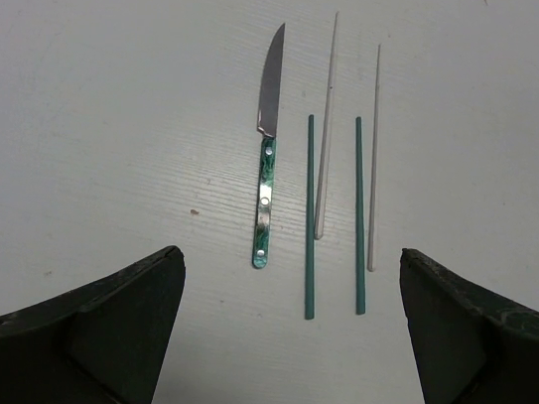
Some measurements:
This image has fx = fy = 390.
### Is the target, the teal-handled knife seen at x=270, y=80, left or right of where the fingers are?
Left

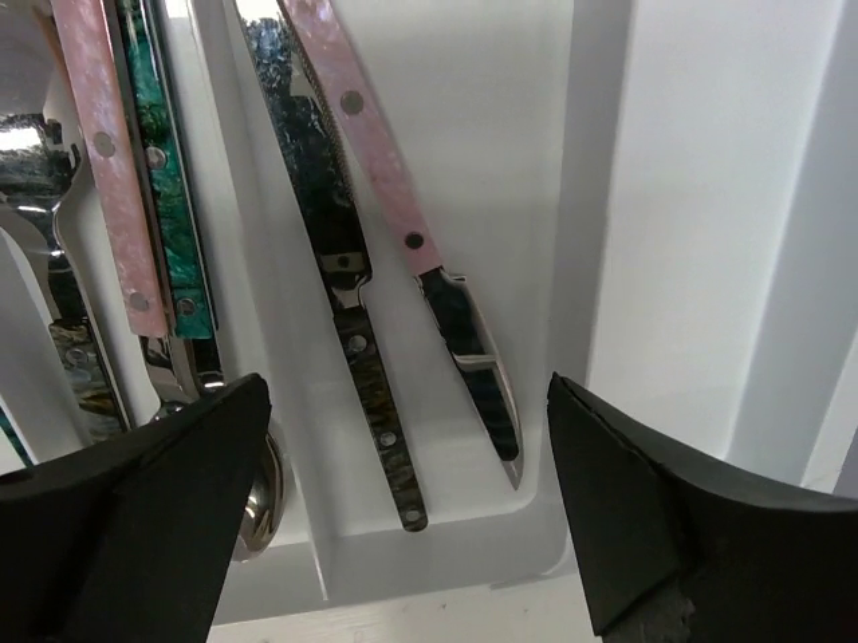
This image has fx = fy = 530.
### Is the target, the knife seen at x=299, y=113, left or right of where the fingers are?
Left

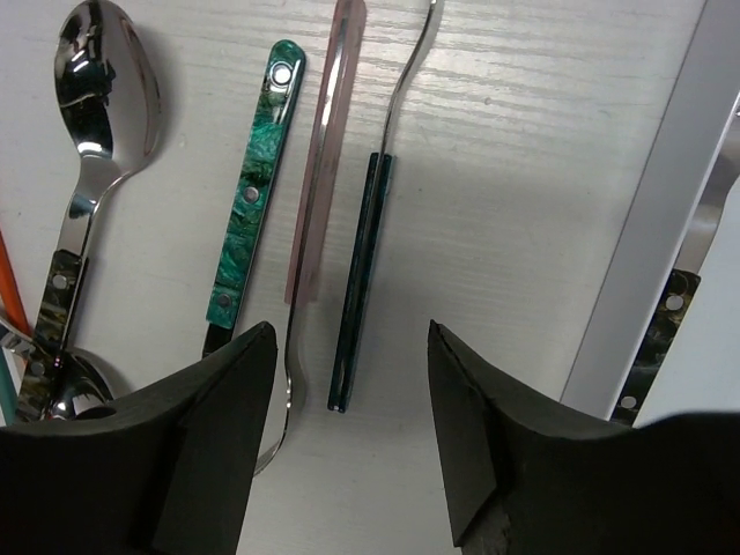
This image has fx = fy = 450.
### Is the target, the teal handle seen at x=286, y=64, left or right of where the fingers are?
Left

